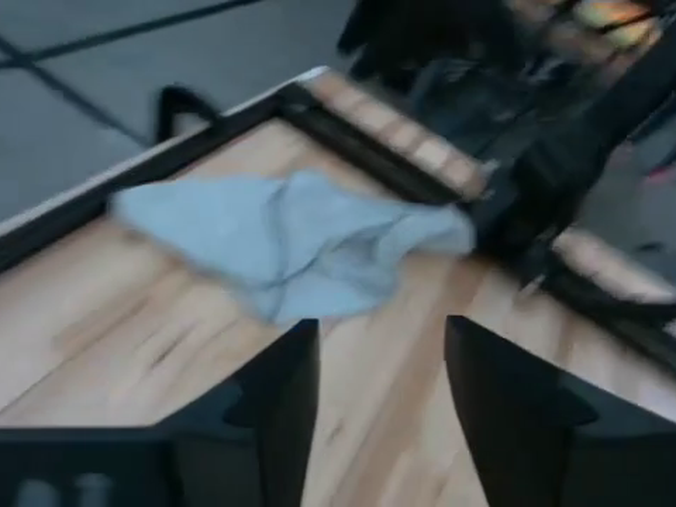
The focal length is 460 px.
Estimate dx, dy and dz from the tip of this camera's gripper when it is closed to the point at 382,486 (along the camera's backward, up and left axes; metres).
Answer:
(-0.258, -0.170, -0.026)

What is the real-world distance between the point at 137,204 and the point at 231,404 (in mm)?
435

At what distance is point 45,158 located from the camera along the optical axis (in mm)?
1489

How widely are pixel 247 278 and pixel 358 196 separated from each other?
0.205m

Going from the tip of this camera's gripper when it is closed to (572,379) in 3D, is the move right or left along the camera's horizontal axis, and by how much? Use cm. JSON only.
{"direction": "right", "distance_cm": 2.6}

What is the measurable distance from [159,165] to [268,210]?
0.425 ft

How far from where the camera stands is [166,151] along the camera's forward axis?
1.701 ft

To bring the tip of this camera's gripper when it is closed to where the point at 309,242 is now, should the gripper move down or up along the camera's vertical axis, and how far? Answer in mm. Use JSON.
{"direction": "up", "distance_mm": 31}

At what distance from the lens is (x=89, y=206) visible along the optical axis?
0.438m

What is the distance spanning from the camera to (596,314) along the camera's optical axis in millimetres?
578

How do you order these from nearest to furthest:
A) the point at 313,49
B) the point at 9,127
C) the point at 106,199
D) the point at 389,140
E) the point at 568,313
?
1. the point at 106,199
2. the point at 568,313
3. the point at 389,140
4. the point at 9,127
5. the point at 313,49

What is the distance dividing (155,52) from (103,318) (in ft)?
6.772

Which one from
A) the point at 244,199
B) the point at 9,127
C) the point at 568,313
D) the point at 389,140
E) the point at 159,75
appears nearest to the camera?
the point at 244,199

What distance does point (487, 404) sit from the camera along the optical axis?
80mm

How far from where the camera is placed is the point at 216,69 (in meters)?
2.157

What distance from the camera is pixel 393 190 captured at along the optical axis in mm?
630

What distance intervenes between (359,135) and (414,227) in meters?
0.198

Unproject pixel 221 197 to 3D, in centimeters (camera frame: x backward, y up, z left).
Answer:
(-49.5, 6.0, 12.6)

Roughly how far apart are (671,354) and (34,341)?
27.41 inches

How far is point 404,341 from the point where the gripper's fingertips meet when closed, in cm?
37.2

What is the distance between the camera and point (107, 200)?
1.483 ft

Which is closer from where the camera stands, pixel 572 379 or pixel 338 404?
pixel 572 379

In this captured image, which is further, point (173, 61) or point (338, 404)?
point (173, 61)

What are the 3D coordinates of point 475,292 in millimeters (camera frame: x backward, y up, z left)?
(-552, -47, -166)

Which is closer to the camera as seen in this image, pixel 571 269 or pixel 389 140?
pixel 571 269

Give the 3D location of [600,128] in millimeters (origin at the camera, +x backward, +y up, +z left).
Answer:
(-485, 133, -280)

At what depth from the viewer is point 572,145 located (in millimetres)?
501
